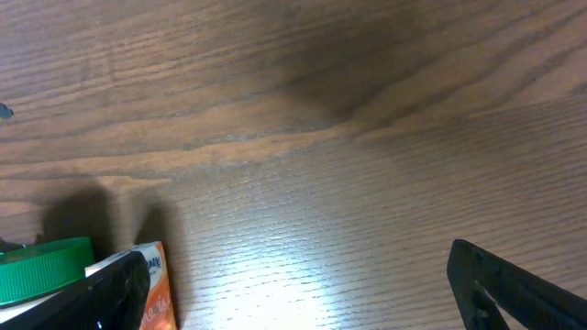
the spot at pixel (413, 193) depth from viewpoint = 21 centimetres
the spot at pixel (235, 147) depth from viewpoint = 22 centimetres
the spot at pixel (464, 88) depth from viewpoint = 20 centimetres
the spot at pixel (345, 60) depth from viewpoint = 21 centimetres
